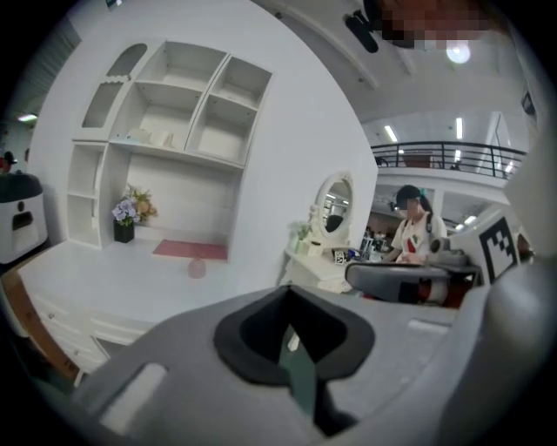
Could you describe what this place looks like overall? It's a bright indoor space seen through a round, wide-angle view, with gripper parts in the foreground. A white desk with shelves and drawers stands on the left, and an oval mirror on a white vanity is further right. Behind that, a person in a dark cap stands below an upper level with a railing.
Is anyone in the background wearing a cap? Yes, a person on the right is wearing a dark cap.
Guess how far the point at [210, 235] is from the lens. (in cm) No need to be exact. 81 cm.
What depth would a depth sensor at the camera report for the point @ [197, 268]? (in cm) No need to be exact. 50 cm.
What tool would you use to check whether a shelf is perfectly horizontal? A spirit level
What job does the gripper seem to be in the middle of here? It isn't clear, but it may be about to handle or tidy something on the white furniture.
Can you measure the point at [182, 194] to the point @ [197, 268]? (in cm) No need to be exact. 48 cm.
